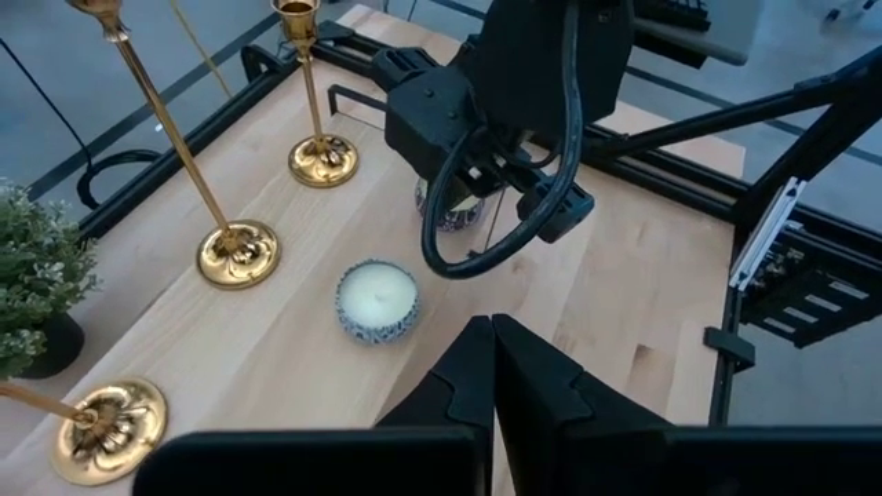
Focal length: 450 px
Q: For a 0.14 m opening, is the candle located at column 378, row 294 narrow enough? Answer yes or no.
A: yes
